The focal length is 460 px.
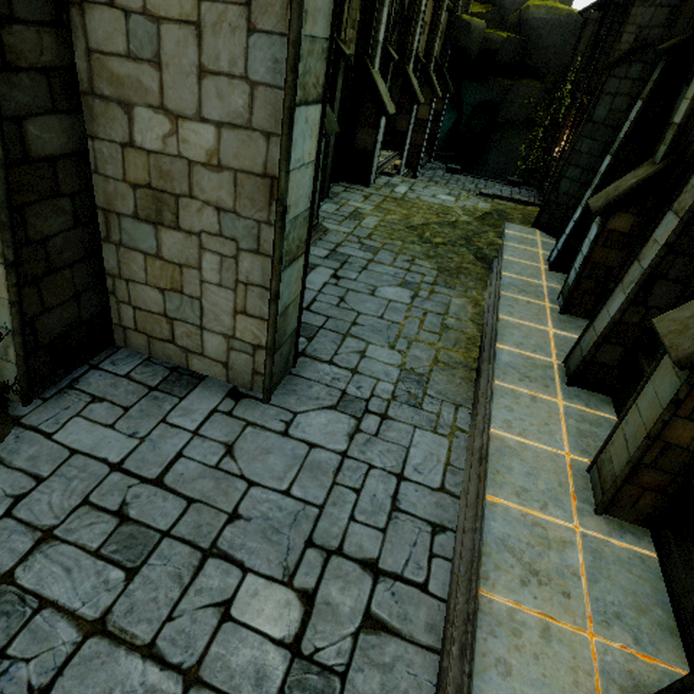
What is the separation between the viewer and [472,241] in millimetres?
12789

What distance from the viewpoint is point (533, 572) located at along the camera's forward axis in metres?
4.42

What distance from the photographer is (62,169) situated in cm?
496

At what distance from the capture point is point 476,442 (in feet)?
20.0

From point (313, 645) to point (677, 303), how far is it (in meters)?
5.83

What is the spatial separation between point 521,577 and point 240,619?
8.35 ft

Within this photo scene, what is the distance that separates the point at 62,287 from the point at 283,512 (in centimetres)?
377

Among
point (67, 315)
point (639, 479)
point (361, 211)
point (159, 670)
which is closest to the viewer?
point (159, 670)

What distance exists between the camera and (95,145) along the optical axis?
16.9 feet

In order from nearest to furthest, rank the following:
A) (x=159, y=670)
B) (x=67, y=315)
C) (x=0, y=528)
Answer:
(x=159, y=670)
(x=0, y=528)
(x=67, y=315)

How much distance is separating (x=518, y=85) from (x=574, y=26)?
4396mm

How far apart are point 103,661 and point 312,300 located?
6.32m

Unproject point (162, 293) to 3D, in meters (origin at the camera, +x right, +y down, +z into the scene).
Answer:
(-2.44, -0.71, 5.95)

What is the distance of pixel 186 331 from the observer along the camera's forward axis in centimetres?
614

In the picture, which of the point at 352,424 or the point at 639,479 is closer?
the point at 639,479

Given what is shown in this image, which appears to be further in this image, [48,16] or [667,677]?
[48,16]

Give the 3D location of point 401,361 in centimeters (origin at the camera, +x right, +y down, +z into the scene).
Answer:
(87, 23, 751)

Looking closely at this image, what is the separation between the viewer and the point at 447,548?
4.81 metres

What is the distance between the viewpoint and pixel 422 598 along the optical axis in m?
4.33

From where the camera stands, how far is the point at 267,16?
401 cm

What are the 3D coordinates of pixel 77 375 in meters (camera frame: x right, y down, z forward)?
(-3.61, 0.38, 6.01)

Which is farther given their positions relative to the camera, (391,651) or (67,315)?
(67,315)

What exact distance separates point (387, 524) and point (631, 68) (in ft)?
39.7
